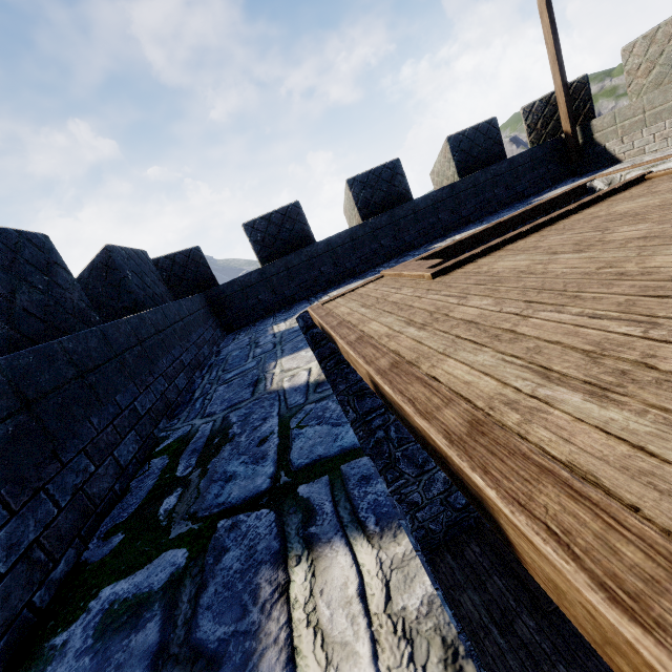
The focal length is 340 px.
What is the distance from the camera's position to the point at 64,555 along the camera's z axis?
159 centimetres

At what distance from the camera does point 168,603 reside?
1156 mm

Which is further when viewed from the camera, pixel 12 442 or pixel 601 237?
pixel 601 237

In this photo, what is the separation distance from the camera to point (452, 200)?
7.69m

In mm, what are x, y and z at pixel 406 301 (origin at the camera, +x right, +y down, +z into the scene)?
(767, -369, 3637)

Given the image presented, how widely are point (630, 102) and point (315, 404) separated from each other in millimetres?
8652

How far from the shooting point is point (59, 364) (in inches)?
82.7

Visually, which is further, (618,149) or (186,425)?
(618,149)

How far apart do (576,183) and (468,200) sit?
2061mm

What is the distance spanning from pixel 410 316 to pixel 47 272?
3.17m

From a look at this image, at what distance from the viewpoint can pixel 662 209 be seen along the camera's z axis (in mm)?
2971

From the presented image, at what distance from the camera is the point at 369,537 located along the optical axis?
3.52ft

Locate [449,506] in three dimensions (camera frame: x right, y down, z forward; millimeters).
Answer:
(2542, 3807, 7496)

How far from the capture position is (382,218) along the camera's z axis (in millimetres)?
7473

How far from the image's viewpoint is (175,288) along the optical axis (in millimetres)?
6914

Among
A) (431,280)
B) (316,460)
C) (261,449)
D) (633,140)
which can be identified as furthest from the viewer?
(633,140)

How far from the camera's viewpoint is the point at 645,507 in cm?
83

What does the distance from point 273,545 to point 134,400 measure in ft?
6.91

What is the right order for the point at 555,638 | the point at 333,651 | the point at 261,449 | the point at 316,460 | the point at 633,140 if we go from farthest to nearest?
the point at 633,140 > the point at 555,638 > the point at 261,449 > the point at 316,460 > the point at 333,651

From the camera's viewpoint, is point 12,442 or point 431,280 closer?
point 12,442

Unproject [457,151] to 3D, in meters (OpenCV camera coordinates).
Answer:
(2.81, -4.27, 7.79)

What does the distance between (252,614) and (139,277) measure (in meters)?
4.83

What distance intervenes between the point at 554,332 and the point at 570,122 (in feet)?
27.0
